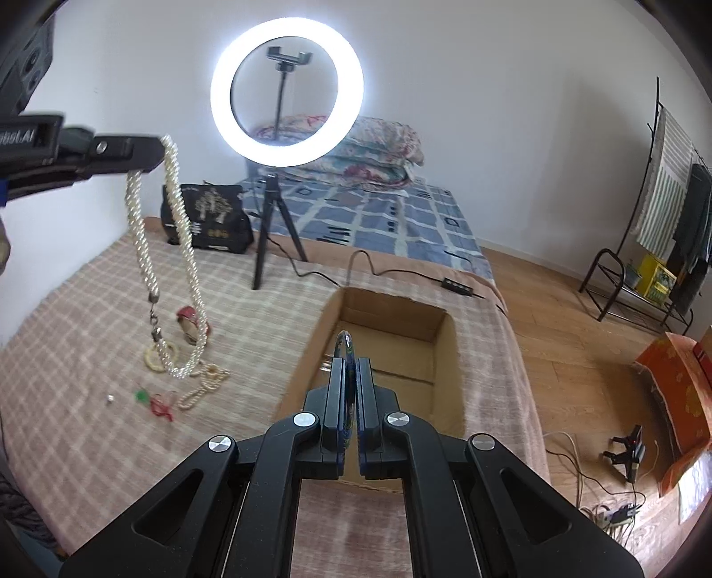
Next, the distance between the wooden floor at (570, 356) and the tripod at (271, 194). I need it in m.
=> Taking depth into account, the wooden floor at (570, 356) and the tripod at (271, 194) are 1.227 m apart.
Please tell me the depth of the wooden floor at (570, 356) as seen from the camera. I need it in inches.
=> The wooden floor at (570, 356) sits 33.9 in from the camera.
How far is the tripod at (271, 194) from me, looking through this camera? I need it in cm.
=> The range from the camera to the tripod at (271, 194) is 43.2 cm.
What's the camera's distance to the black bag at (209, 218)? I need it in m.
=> The black bag at (209, 218) is at a depth of 0.510 m.
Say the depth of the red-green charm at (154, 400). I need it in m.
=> From the viewpoint of this photo, the red-green charm at (154, 400) is 0.252 m away.
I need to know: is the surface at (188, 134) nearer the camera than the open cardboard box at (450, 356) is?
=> No
